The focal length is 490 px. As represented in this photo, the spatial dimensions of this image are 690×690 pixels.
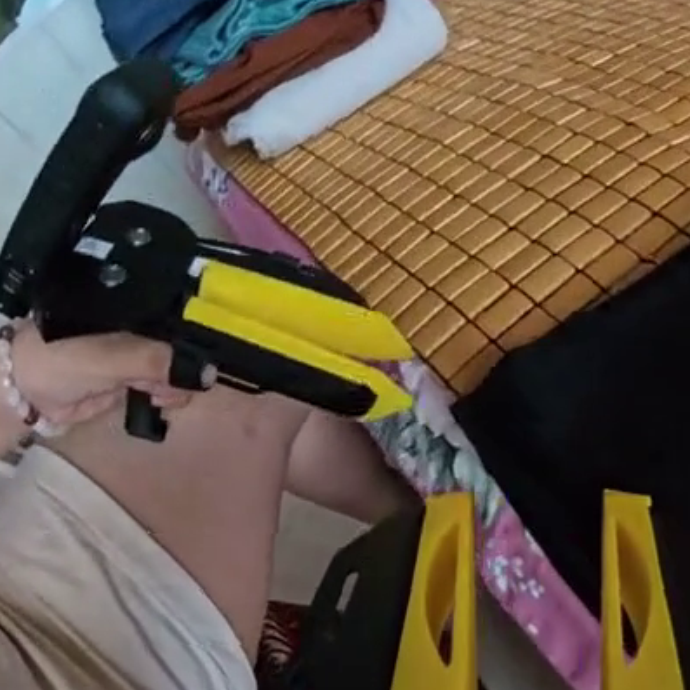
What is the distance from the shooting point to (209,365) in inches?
7.76

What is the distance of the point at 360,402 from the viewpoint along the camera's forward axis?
0.660 ft

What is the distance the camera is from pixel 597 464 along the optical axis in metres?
0.213

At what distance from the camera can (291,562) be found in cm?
93.6

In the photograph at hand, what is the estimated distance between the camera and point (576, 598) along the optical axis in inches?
7.75

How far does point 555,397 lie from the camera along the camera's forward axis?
0.799 ft

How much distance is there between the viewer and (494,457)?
24.5 cm
